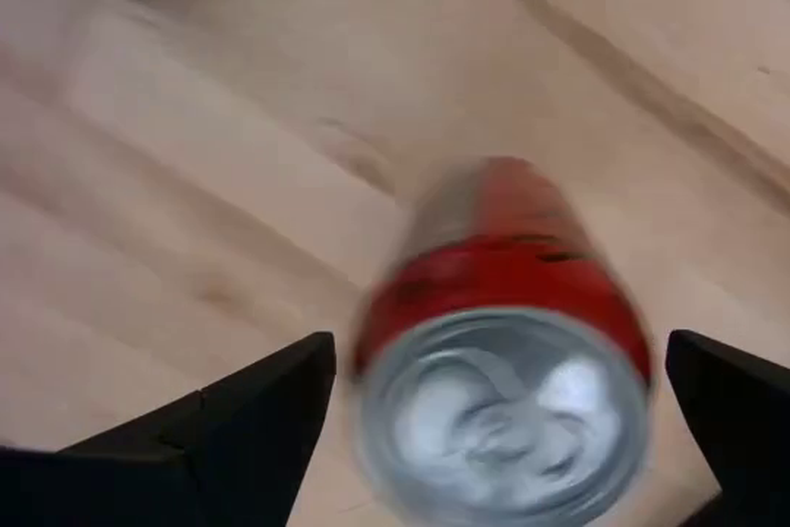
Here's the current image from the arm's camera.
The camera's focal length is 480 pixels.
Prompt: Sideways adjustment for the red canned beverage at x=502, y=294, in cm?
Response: 0.4 centimeters left

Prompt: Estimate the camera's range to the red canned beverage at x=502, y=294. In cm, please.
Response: approx. 7.6 centimeters

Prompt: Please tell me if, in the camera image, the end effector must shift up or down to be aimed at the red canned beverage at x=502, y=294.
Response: up

